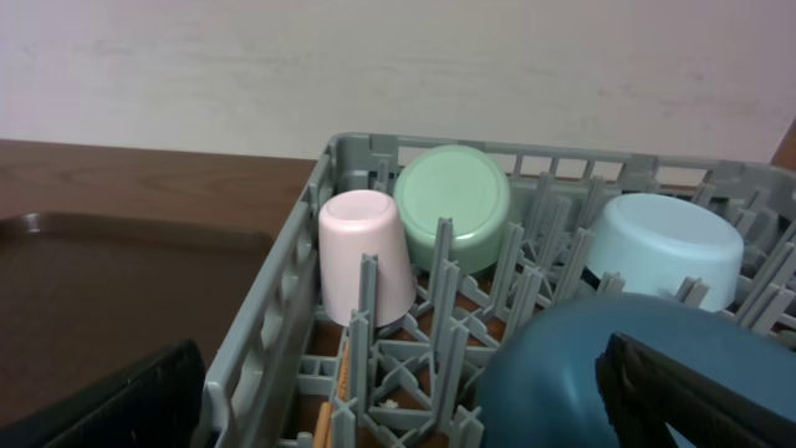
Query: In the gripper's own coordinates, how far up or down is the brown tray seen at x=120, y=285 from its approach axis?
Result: 124mm down
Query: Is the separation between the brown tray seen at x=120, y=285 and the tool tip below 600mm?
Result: yes
